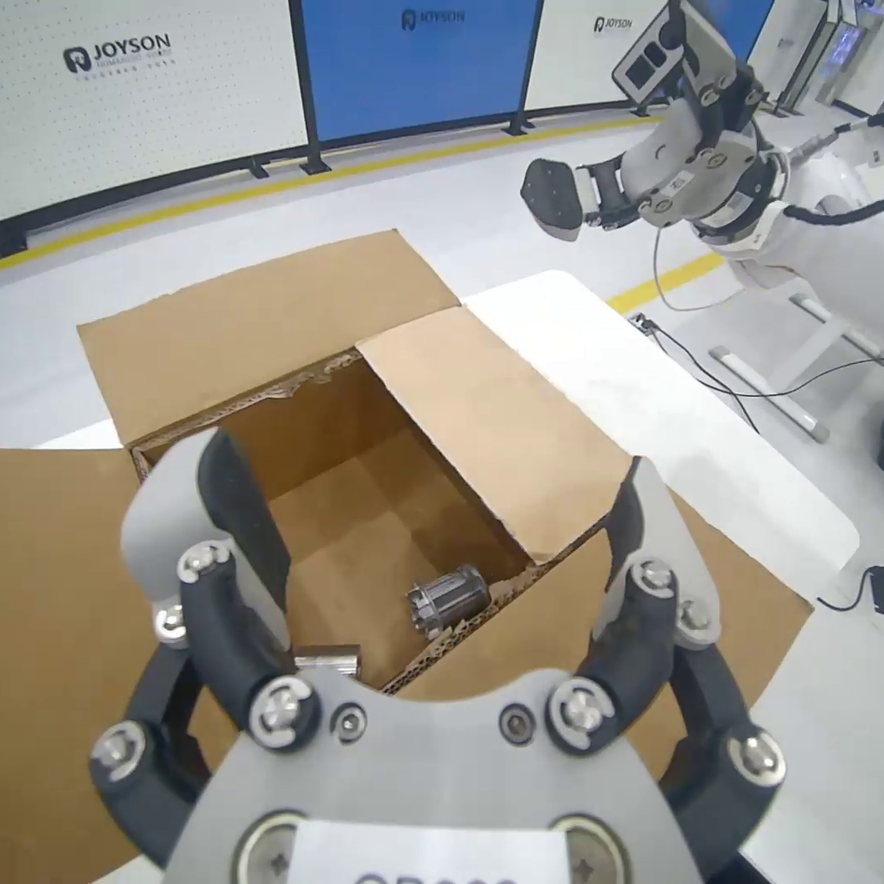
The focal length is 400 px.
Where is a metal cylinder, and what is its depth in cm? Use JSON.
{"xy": [459, 593], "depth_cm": 34.2}
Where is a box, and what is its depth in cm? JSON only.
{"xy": [408, 449], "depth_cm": 47.3}
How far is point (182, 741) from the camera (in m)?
0.07
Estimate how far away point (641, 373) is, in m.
0.57
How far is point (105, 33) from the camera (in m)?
1.38
